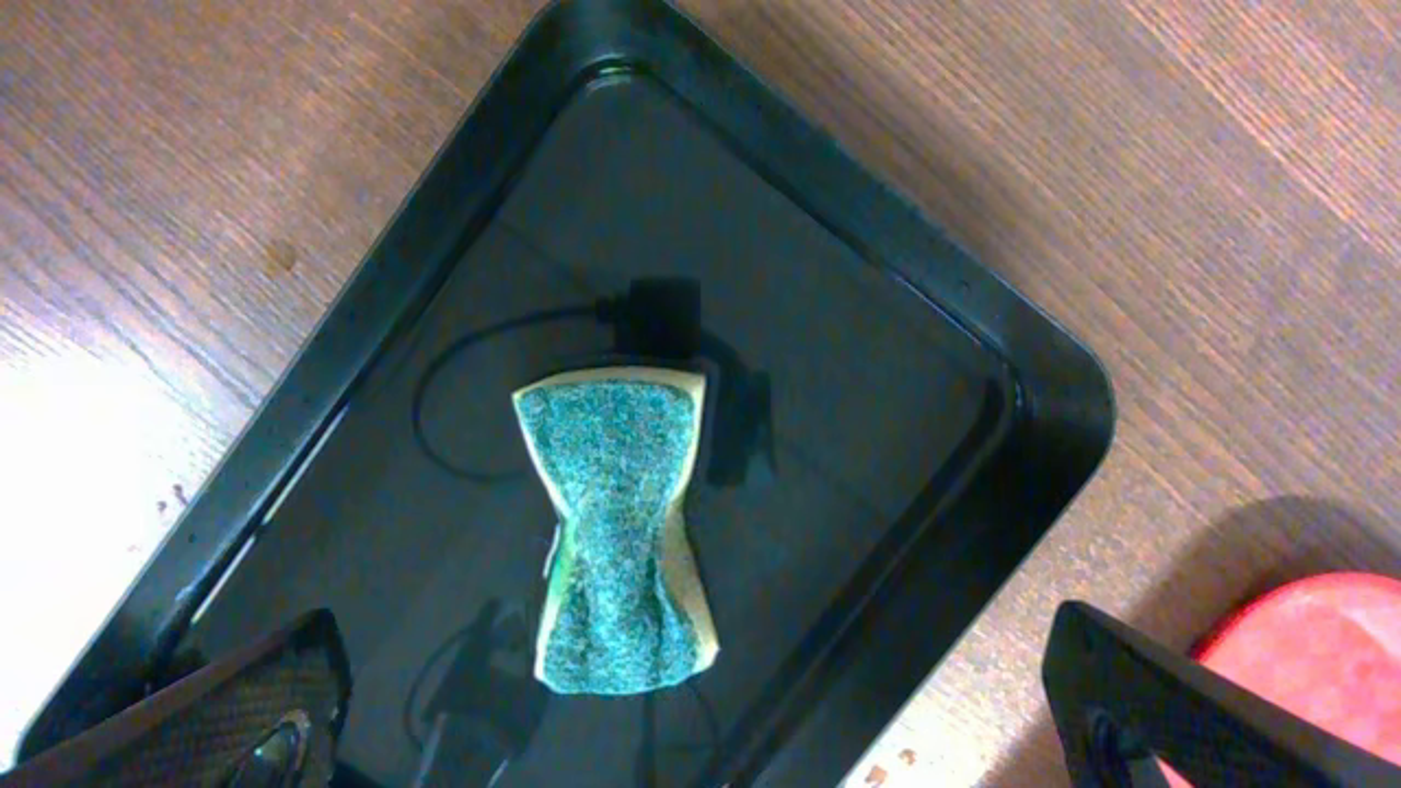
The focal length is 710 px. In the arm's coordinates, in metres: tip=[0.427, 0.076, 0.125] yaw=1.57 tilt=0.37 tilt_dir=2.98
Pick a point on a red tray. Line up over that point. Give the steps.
Red tray: at (1314, 635)
Where the gripper would land: (672, 484)
Offset right in the image ~ 0.229 m
Offset up in the image ~ -0.062 m
Image right, in the arm's axes = (cos(yaw), sin(yaw)) = (cos(1.57), sin(1.57)) = (0.001, 1.000)
Image up, in the arm's axes = (-sin(yaw), cos(yaw)) = (-1.000, 0.001)
Move = offset right * image right + offset up * image up = 0.229 * (0.001, 1.000) + (-0.062) * (-1.000, 0.001) = (0.062, 0.229) m
Target = tip + move = (0.427, 0.076) + (0.062, 0.229) = (0.489, 0.305) m
Length of the move = sqrt(0.062**2 + 0.229**2) = 0.237 m
Lined up to begin with (within 0.02 m)? 0.237 >= 0.02, so no
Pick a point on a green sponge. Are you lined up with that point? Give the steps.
Green sponge: at (622, 530)
Where the gripper would land: (672, 484)
Offset right in the image ~ -0.014 m
Offset up in the image ~ -0.013 m
Image right, in the arm's axes = (cos(yaw), sin(yaw)) = (cos(1.57), sin(1.57)) = (0.001, 1.000)
Image up, in the arm's axes = (-sin(yaw), cos(yaw)) = (-1.000, 0.001)
Move = offset right * image right + offset up * image up = -0.014 * (0.001, 1.000) + (-0.013) * (-1.000, 0.001) = (0.013, -0.014) m
Target = tip + move = (0.427, 0.076) + (0.013, -0.014) = (0.440, 0.062) m
Length of the move = sqrt(0.013**2 + (-0.014)**2) = 0.019 m
Lined up (within 0.02 m)? 0.019 < 0.02, so yes
